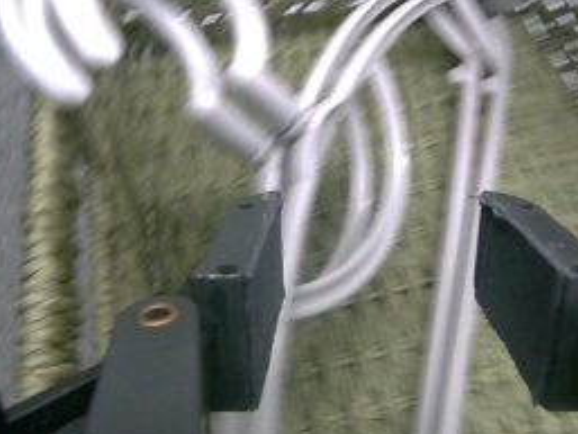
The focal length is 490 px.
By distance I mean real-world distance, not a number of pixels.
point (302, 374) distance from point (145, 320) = 141 millimeters
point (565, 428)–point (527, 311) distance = 148 millimeters
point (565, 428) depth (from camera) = 189 millimeters
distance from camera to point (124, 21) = 271 millimeters
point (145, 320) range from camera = 70 millimeters
